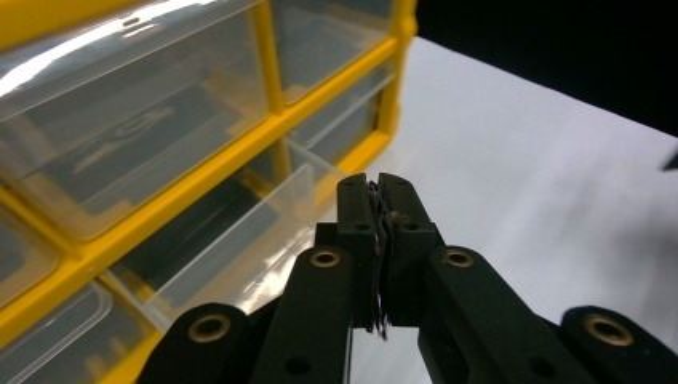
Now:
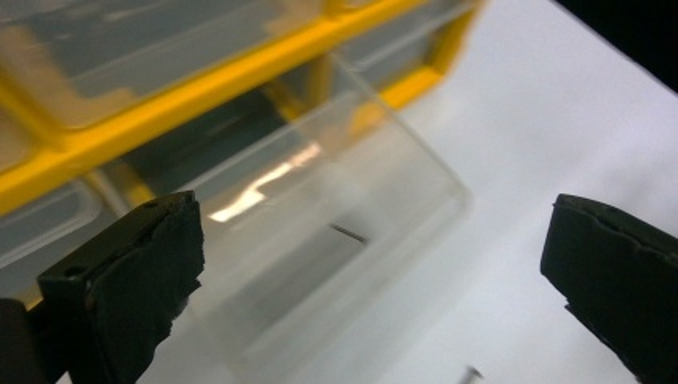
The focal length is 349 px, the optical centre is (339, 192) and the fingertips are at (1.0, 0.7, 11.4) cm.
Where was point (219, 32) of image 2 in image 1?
[193, 143]
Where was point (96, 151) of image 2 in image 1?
[107, 254]
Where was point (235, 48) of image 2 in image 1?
[207, 152]
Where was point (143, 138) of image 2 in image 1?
[143, 237]
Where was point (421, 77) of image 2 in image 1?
[372, 140]
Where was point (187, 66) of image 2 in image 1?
[172, 173]
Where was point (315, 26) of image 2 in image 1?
[266, 121]
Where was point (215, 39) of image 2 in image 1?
[190, 148]
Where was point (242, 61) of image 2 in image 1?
[214, 160]
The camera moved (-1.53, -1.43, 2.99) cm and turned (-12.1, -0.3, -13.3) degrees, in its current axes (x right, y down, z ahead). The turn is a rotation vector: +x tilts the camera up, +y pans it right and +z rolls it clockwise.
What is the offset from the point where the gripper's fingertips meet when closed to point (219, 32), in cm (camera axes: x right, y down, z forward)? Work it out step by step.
In image 1: (193, 143)
Lens distortion: small
With the camera's turn undone = (193, 143) rotated by (12.1, 0.3, 13.3) degrees = (211, 30)
Shift in x = 211 - 219 = -8 px, too small to triangulate
Estimated depth: about 13.0 cm
Right of the camera = (x - centre x) * depth / focal length = (219 - 339) * 13.0 / 349 = -4.5 cm
Down from the camera = (y - centre y) * depth / focal length = (32 - 192) * 13.0 / 349 = -6.0 cm
From the fingertips = (right, down, depth) - fingertips = (-4.5, -6.0, 13.0) - (1.0, 0.7, 11.4) = (-5.5, -6.7, 1.6) cm
If I closed now, would that point be between the fingertips? no
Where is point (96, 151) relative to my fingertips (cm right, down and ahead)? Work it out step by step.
In image 1: (107, 254)
Lens distortion: small
With the camera's turn undone = (107, 254) rotated by (12.1, 0.3, 13.3) degrees = (110, 126)
Shift in y = 126 - 151 = -25 px
Pixels from centre = 126 - 192 = -66 px
Depth = (focal length * move down - pixels from centre * move ahead) / shift = (349 * (-1.43) - (-66) * 2.99) / (-25) = (-499.07 - (-197.34)) / (-25) = -301.73 / (-25) = 12.1 cm
Right of the camera = (x - centre x) * depth / focal length = (96 - 339) * 12.1 / 349 = -8.4 cm
Down from the camera = (y - centre y) * depth / focal length = (151 - 192) * 12.1 / 349 = -1.4 cm
From the fingertips = (right, down, depth) - fingertips = (-8.4, -1.4, 12.1) - (1.0, 0.7, 11.4) = (-9.4, -2.1, 0.7) cm
If I closed now, would that point be between the fingertips? no
